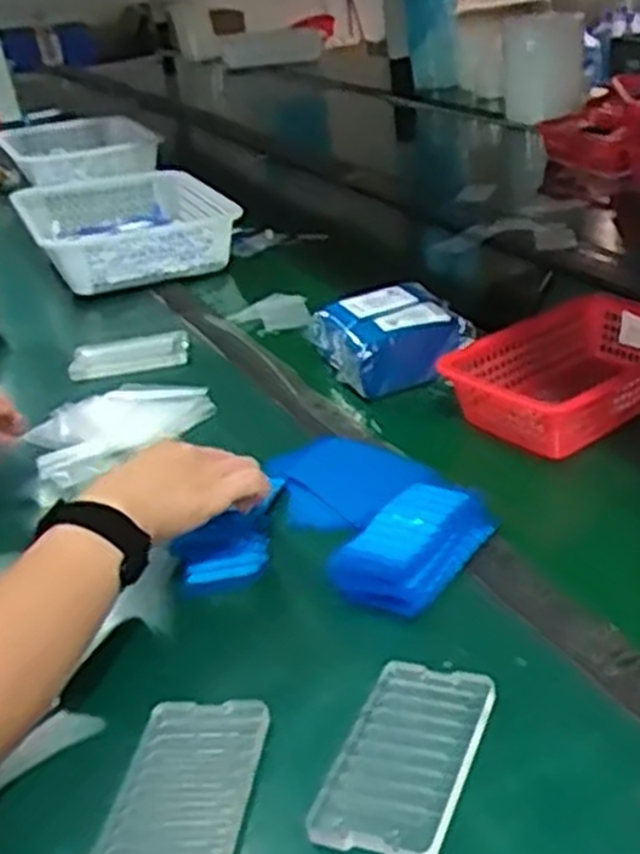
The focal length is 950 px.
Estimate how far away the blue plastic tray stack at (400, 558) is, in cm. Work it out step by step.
Edge pixels: (353, 603), (472, 493)
True size: about 11.4 cm
Size in the image = sqrt((472 - 353)^2 + (603 - 493)^2) = 162 px
Depth = focal length * true size / size in the image = 950 * 11.4 / 162 = 66.9 cm
